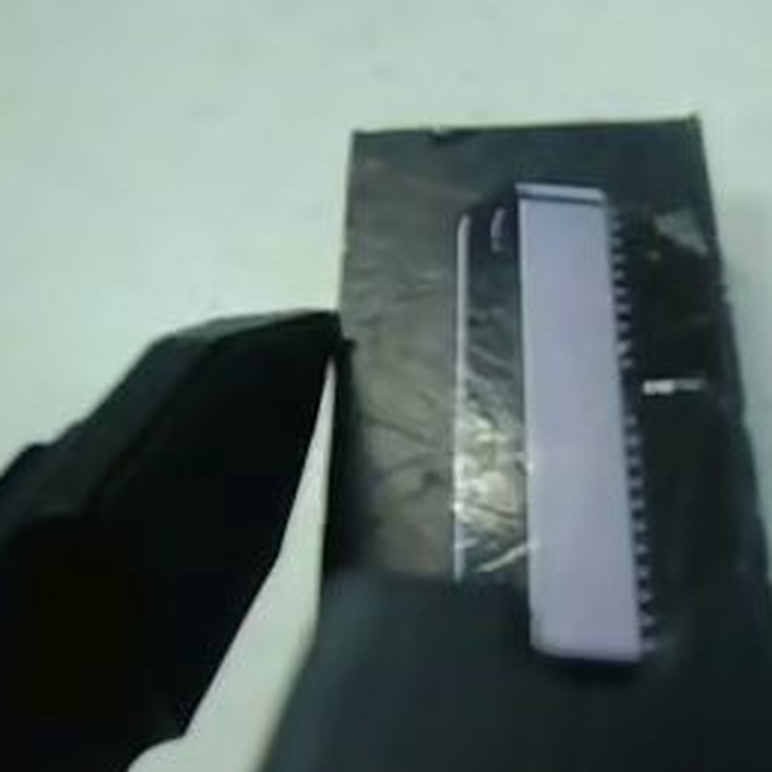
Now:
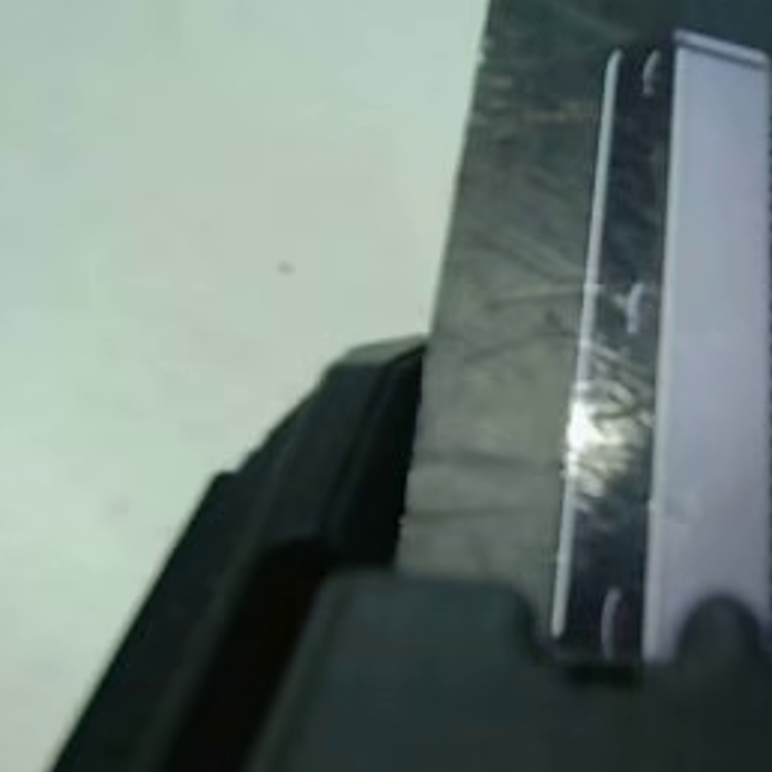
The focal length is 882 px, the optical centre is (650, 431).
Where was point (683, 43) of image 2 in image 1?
moved
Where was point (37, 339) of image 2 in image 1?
out of view
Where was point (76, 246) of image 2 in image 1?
out of view
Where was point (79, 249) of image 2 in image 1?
out of view
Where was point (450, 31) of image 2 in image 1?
out of view
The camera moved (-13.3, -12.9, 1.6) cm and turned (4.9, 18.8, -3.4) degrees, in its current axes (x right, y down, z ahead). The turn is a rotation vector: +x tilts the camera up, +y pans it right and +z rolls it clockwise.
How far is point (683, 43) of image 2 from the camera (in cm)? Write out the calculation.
Same point in image 1: it moved, so can't triangulate
Estimated depth ≈ 10.8 cm
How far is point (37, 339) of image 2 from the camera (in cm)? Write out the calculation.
Same point in image 1: out of view, so can't triangulate
Estimated depth ≈ 13.1 cm
